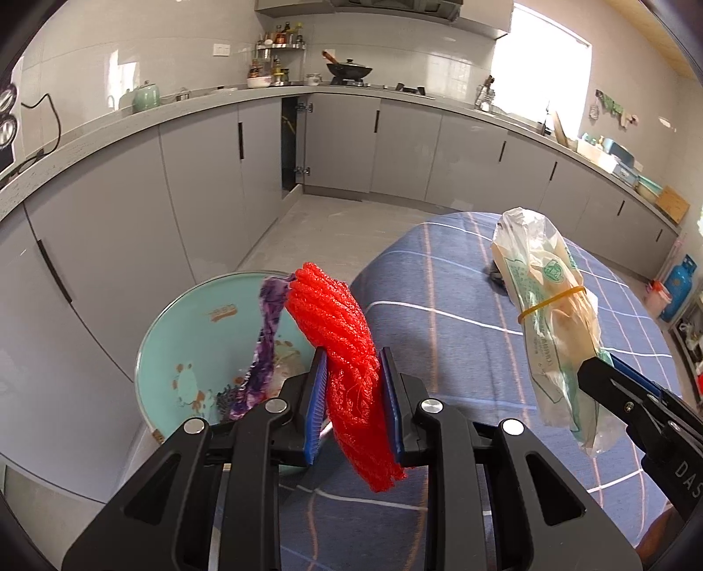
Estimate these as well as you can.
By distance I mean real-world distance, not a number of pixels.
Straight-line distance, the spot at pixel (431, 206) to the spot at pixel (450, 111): 69 cm.
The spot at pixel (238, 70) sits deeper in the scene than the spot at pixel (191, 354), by 100 cm.
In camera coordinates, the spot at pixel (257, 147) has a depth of 100 cm.
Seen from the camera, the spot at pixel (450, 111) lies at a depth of 130 cm.
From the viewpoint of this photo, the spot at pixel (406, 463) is 7 cm away.
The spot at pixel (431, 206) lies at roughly 179 cm from the camera.
